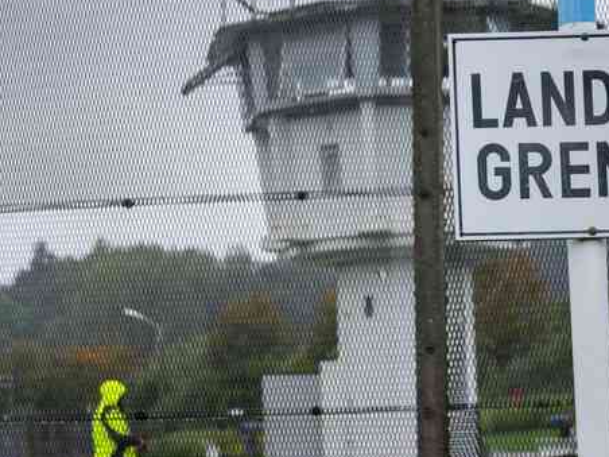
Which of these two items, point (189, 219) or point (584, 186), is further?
point (189, 219)

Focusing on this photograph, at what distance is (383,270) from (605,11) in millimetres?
1587

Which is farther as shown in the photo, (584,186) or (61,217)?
(61,217)

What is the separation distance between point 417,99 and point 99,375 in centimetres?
254

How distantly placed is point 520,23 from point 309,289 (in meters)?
1.59

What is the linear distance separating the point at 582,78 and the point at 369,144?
3462 millimetres

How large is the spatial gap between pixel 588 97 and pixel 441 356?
211 centimetres

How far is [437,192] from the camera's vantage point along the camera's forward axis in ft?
41.1

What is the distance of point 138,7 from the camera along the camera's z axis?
14.7 meters

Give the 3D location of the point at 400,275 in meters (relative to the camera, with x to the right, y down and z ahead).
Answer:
(0.45, 0.22, 14.25)

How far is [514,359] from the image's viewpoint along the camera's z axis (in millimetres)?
13990

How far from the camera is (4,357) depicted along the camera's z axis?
14551 millimetres

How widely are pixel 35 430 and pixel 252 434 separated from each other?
1.10 meters

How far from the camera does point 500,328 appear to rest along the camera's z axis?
13973mm

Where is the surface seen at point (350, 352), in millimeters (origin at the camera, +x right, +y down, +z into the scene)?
(214, 570, 14076)

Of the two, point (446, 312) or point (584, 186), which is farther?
point (446, 312)

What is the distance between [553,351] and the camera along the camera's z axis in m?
14.0

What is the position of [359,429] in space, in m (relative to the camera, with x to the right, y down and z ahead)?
(0.25, 0.93, 14.12)

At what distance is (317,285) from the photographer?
14168 mm

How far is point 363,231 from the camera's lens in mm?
14157

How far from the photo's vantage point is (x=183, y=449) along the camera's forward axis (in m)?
14.3
